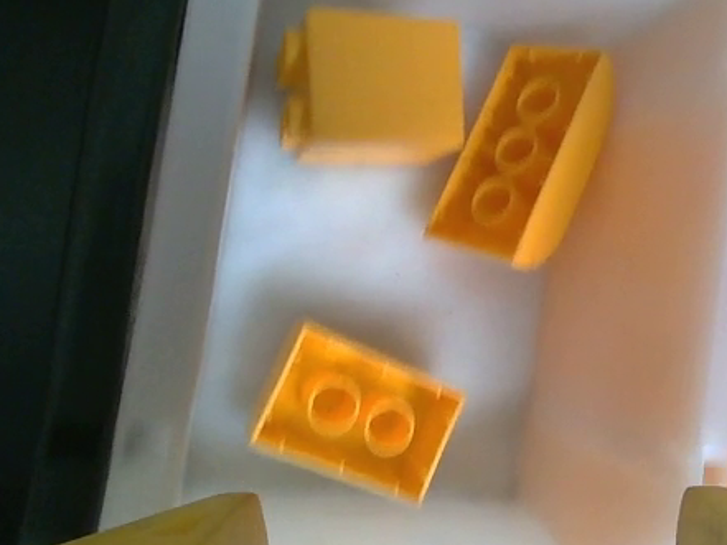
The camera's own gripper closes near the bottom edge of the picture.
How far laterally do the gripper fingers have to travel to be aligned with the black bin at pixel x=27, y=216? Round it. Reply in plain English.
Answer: From here, 11 centimetres to the left.
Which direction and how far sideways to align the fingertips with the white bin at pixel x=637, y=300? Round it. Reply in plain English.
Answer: 4 centimetres to the right.
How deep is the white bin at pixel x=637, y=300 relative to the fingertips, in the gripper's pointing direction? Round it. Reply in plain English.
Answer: 7 centimetres more.
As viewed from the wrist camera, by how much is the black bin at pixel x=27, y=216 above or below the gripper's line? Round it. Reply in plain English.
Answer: 2 centimetres up relative to the gripper axis.
